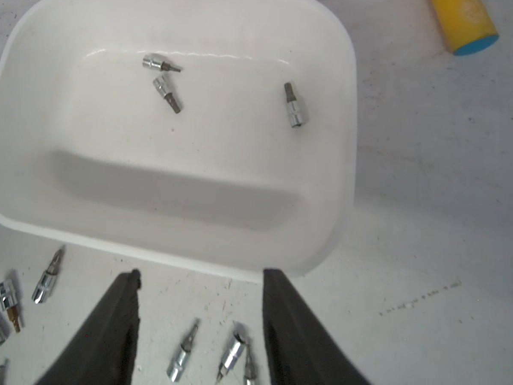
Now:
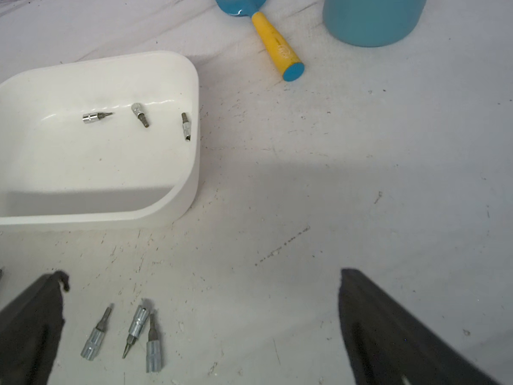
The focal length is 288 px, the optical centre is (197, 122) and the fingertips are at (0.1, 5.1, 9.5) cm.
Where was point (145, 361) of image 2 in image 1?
out of view
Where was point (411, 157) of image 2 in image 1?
out of view
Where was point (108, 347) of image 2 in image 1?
[195, 365]
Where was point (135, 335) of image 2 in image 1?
[228, 366]
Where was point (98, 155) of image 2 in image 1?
[168, 123]
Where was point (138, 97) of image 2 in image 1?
[227, 46]
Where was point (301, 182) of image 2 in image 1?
[456, 218]
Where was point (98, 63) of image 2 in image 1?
out of view
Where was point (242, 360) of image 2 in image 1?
out of view
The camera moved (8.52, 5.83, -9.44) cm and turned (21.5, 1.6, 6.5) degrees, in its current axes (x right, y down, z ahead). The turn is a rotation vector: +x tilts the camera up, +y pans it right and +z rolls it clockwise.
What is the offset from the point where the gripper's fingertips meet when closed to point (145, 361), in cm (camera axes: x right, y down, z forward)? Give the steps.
In image 1: out of view, so can't triangulate
Depth by eye ≈ 21.5 cm
Right of the camera ≈ -3.9 cm
Down from the camera ≈ 16.7 cm
Offset = (right, down, depth) - fingertips = (-3.9, 16.7, 21.5) - (0.1, 5.1, 9.5) = (-4.0, 11.6, 12.0) cm
Would closing now pinch that exact spot? no
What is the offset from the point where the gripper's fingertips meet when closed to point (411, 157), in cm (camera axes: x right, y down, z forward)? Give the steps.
In image 1: out of view, so can't triangulate
Depth by eye ≈ 25.3 cm
Right of the camera ≈ 18.9 cm
Down from the camera ≈ 2.9 cm
Offset = (right, down, depth) - fingertips = (18.9, 2.9, 25.3) - (0.1, 5.1, 9.5) = (18.8, -2.2, 15.8) cm
Would closing now pinch that exact spot? no
